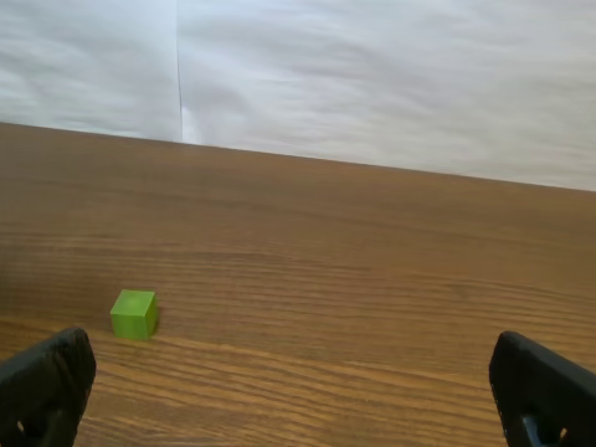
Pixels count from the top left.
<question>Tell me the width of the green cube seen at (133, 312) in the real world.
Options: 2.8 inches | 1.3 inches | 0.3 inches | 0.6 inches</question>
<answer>1.3 inches</answer>
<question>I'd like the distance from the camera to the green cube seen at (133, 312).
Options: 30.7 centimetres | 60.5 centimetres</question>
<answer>30.7 centimetres</answer>
